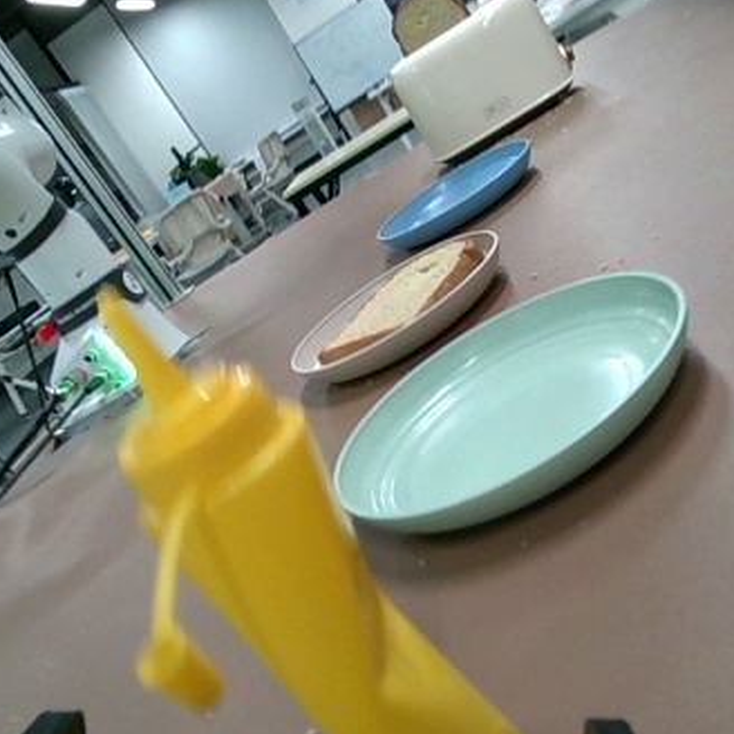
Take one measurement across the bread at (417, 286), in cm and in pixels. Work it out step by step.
Physical span ≈ 15.9 cm
Edges: (321, 361), (473, 243)
Span in pixels = √((473 - 321)² + (361 - 243)²) = 192 px
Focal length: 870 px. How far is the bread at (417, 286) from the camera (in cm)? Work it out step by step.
Depth = focal length · physical span / span in pixels = 870 · 15.9 / 192 = 72.0 cm
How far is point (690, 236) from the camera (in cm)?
53.8
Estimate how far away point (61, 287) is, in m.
1.160
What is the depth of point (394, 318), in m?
0.674
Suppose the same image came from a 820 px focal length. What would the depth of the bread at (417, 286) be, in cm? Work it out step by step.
Depth = focal length · physical span / span in pixels = 820 · 15.9 / 192 = 67.9 cm
